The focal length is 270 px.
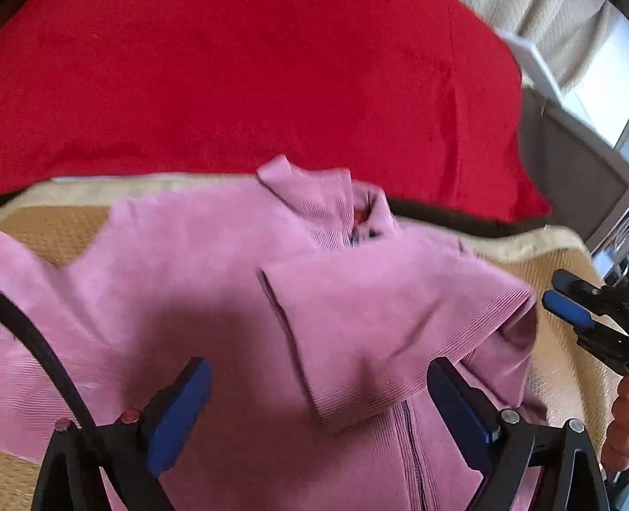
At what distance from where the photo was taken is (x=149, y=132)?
34.7 cm

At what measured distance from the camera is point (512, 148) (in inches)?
20.82

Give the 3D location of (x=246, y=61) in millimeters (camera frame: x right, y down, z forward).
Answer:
(-113, -330, 366)

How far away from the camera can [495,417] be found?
6.2 cm

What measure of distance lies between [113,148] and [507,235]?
2.903ft

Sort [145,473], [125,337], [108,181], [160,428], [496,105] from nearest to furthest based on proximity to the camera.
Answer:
[145,473] → [160,428] → [125,337] → [108,181] → [496,105]

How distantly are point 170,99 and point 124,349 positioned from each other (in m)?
0.382

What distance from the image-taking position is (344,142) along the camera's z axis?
17.92 inches

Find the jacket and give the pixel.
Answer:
(230, 376)

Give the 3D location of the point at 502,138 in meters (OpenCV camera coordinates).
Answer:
(0.454, -0.302, 0.509)

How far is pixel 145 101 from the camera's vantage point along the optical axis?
330 mm

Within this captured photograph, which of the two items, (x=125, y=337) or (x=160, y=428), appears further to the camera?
(x=125, y=337)

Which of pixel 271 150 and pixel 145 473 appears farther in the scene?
pixel 271 150

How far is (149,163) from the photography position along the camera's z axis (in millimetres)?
357

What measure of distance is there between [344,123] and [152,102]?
33.1cm

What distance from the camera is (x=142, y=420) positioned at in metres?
0.062

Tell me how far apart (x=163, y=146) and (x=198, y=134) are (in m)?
0.060

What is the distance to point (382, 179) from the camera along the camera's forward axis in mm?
486
